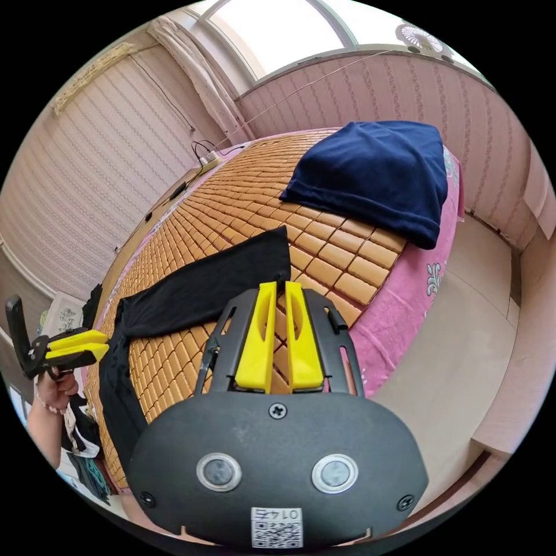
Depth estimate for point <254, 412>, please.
42 mm.

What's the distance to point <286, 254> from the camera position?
178 mm.

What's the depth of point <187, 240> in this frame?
323 mm.

